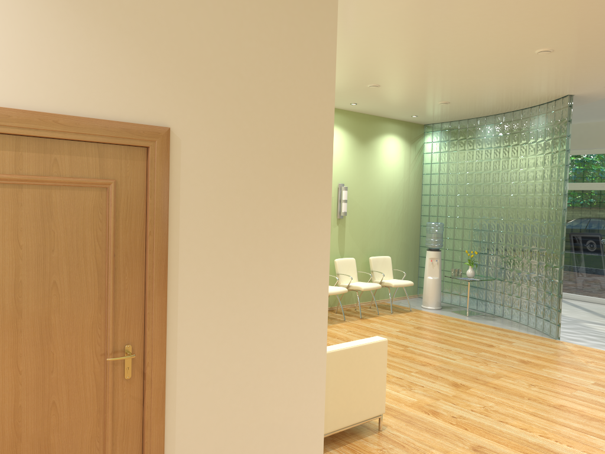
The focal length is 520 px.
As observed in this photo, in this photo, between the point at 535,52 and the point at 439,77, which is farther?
the point at 439,77

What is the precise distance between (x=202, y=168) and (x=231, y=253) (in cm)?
46

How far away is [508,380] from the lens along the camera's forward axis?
5460 millimetres

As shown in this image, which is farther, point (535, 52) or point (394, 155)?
point (394, 155)

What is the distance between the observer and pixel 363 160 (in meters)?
9.08

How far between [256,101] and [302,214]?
669mm

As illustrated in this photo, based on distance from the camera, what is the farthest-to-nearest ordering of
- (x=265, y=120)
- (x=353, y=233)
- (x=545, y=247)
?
1. (x=353, y=233)
2. (x=545, y=247)
3. (x=265, y=120)

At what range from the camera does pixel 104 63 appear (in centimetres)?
221

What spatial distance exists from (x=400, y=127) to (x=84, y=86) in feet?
26.5

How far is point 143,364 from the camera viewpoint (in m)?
2.41

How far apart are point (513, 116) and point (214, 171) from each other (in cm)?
713

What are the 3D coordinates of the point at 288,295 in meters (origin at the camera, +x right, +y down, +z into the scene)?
(-0.08, 0.38, 2.92)

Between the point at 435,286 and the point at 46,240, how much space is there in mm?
7782

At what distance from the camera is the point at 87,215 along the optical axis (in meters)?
2.21

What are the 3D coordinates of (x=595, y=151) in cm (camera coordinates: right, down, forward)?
(570, -148, 1020)

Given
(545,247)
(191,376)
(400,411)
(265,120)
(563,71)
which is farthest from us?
(545,247)

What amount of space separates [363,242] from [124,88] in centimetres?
723

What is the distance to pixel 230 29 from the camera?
8.49 feet

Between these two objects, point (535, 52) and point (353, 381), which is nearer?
point (353, 381)

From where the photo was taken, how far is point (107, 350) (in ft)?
7.52

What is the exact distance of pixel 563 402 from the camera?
193 inches

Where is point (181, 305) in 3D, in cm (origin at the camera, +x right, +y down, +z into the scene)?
(-58, 38, 250)

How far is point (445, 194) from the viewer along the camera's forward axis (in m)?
9.71
